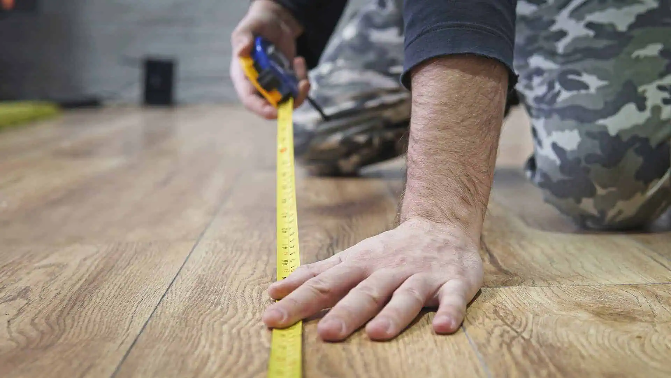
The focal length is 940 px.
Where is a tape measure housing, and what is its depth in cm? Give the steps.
Pixel: (270, 72)
Endpoints: (254, 38), (287, 99)
Size in the image = √((287 − 254)² + (99 − 38)²) = 69 px
True size ≈ 6.8 cm
Depth = focal length × true size ÷ size in the image = 940 × 6.8 ÷ 69 = 92.6 cm
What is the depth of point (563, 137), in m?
0.903
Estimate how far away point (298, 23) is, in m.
1.013
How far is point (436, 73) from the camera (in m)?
0.718
